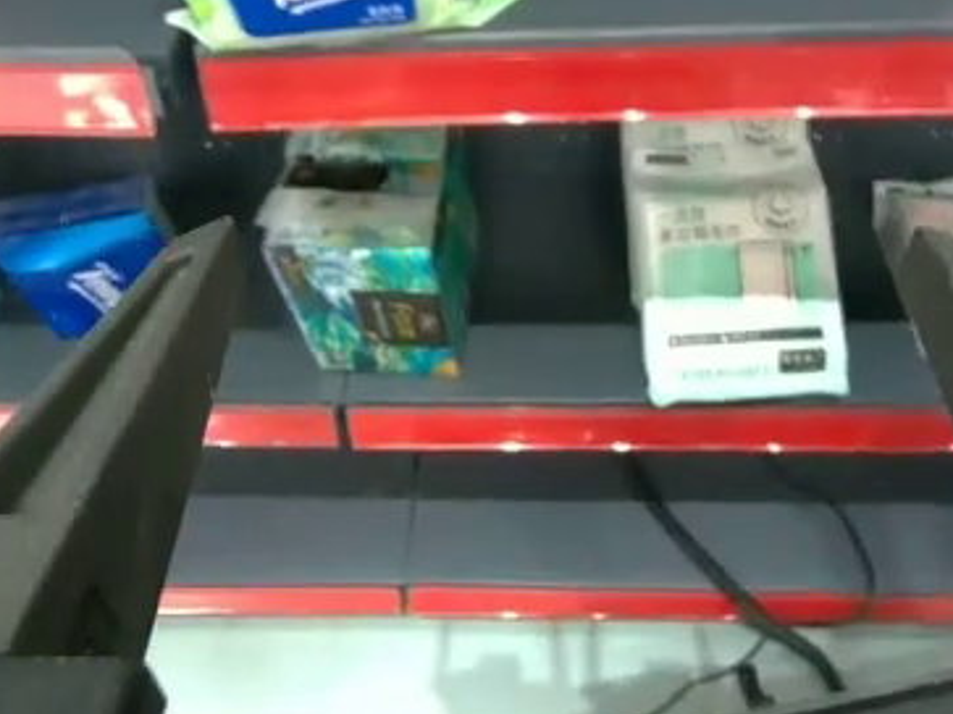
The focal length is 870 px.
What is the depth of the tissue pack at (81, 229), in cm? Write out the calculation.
Real size ≈ 13.6 cm
Endpoints: (16, 287), (138, 180)
Size in the image = √((138 - 16)² + (287 - 180)²) = 162 px
Depth = focal length × real size / size in the image = 870 × 13.6 / 162 = 73.0 cm
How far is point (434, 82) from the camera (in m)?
0.471
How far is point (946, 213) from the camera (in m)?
0.835
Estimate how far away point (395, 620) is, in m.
1.096
